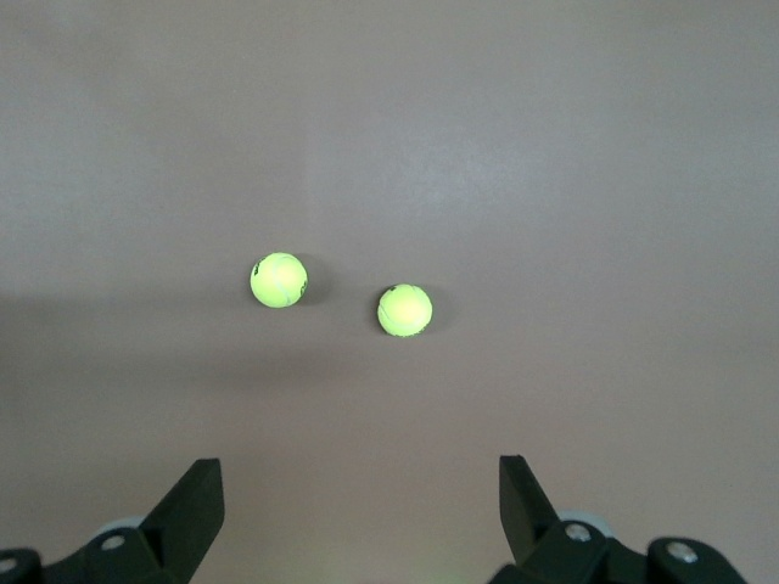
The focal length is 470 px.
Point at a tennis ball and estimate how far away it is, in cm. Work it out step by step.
Pixel: (280, 279)
Edges: (253, 293), (303, 268)
Size in pixels = sqrt((303 - 253)^2 + (293 - 268)^2) = 56 px
Actual size ≈ 6.6 cm
Depth = focal length * actual size / size in pixels = 470 * 6.6 / 56 = 55.4 cm
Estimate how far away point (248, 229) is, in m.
0.598
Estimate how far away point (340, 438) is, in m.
0.647
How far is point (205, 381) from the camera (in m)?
0.625
